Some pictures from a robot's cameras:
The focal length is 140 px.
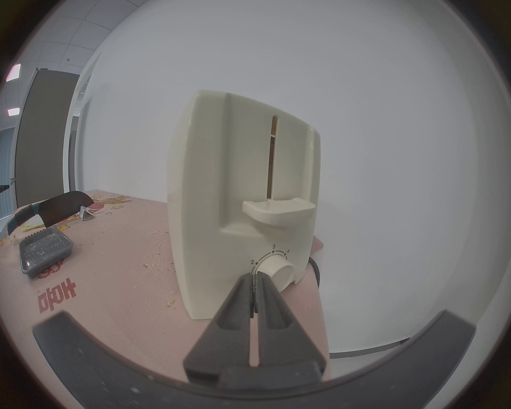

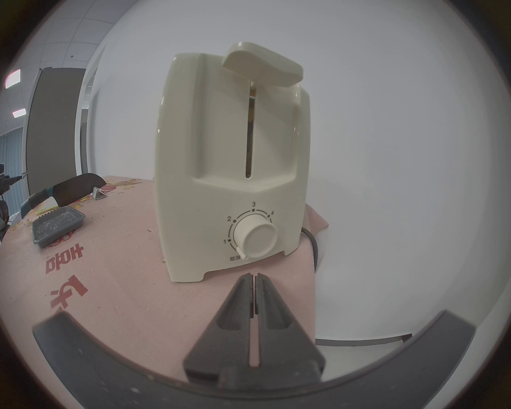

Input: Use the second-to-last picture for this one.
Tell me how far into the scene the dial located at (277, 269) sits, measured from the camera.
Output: 8.9 cm
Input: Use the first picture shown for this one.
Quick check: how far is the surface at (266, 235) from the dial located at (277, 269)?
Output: 2.5 cm
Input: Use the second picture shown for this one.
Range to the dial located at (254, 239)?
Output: 9.1 cm
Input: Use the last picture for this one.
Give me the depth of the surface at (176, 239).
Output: 8.2 cm
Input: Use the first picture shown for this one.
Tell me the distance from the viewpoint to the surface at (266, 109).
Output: 8.4 cm
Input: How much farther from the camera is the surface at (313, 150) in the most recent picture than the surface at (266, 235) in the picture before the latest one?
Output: 19.5 cm
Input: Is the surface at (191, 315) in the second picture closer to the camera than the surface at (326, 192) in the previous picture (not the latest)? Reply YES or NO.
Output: YES
